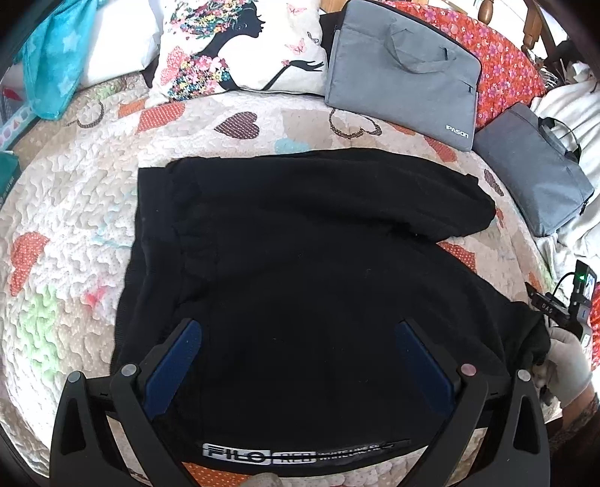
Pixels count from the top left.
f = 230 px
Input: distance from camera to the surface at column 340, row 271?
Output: 18.8cm
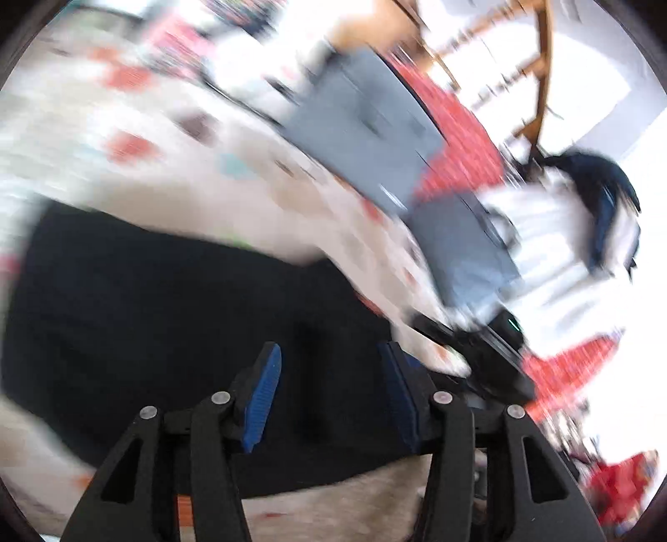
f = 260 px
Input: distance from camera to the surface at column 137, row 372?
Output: 11.7cm
